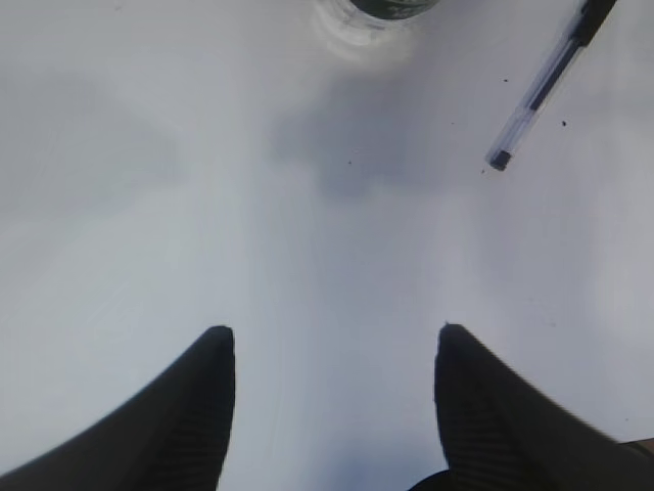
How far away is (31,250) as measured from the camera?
241mm

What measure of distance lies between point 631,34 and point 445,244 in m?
0.163

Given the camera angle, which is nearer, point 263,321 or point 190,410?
point 190,410

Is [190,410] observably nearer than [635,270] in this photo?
Yes

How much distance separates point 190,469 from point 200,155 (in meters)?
0.188

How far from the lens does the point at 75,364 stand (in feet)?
0.819

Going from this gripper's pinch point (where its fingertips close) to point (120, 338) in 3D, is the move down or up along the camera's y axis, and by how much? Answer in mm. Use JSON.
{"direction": "down", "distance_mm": 23}

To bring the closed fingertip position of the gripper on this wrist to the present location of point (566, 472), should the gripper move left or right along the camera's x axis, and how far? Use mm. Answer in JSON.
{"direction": "right", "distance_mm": 28}

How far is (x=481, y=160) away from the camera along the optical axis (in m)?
0.281

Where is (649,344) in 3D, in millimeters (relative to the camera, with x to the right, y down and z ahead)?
(199, 71, 314)

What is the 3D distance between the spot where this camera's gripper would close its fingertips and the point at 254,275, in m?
0.148

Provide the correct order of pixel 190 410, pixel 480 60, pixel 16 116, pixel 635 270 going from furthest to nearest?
pixel 635 270
pixel 480 60
pixel 16 116
pixel 190 410

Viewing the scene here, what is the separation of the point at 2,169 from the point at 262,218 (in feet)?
0.399

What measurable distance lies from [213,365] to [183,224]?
0.545 ft

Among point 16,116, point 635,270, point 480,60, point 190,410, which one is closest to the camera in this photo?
point 190,410

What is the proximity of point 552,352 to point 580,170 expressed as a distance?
0.355 ft

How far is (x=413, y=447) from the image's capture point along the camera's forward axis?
288 millimetres

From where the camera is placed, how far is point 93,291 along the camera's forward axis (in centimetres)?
24.8

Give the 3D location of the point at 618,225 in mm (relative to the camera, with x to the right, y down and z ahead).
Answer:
(174, -2, 302)

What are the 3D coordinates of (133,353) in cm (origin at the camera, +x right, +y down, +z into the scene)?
(-9.7, 6.3, 25.4)

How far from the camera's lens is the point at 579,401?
30.7 centimetres

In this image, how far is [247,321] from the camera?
0.264 metres

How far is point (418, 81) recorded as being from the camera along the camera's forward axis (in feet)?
0.887

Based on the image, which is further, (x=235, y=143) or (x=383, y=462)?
(x=383, y=462)

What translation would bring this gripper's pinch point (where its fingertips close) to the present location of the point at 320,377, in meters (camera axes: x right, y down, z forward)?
(-0.006, 0.050, 0.154)

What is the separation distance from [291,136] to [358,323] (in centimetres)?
10.7

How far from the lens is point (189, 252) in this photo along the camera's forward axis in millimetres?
255
